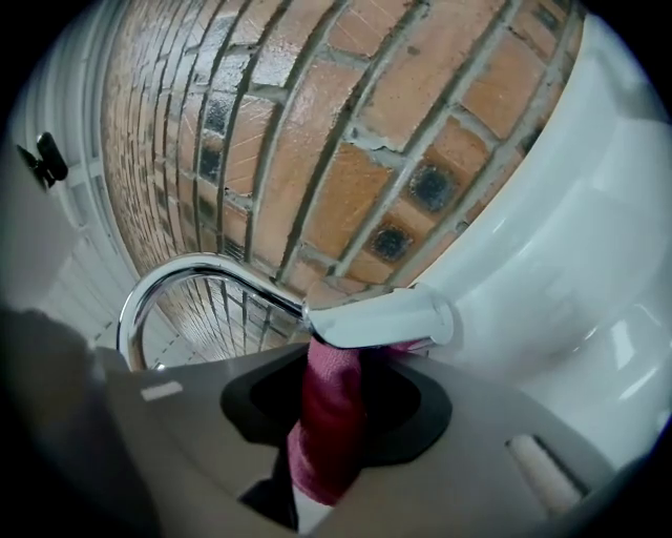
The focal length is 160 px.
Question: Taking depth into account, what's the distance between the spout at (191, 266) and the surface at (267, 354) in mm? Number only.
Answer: 104

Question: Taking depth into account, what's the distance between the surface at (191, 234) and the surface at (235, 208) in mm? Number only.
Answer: 163

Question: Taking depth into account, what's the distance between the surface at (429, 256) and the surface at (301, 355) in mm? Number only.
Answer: 143

